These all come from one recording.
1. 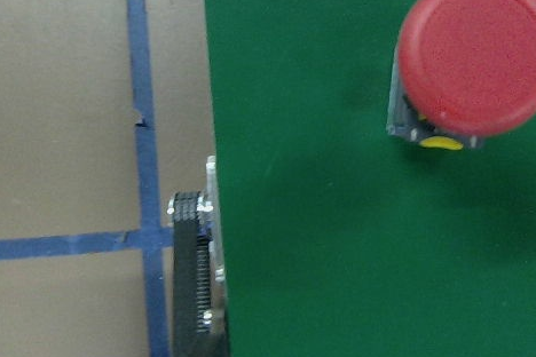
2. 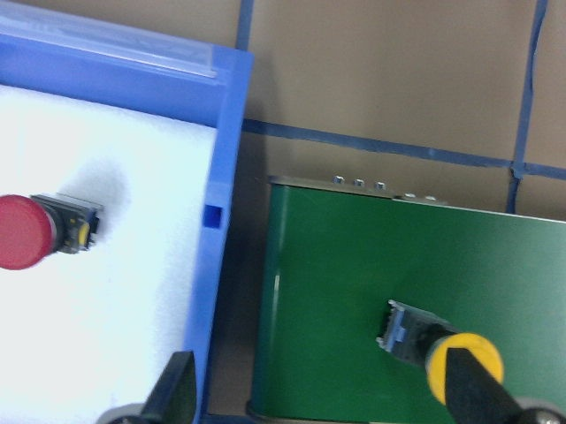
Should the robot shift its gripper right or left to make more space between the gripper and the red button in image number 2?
Right
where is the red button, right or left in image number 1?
Right
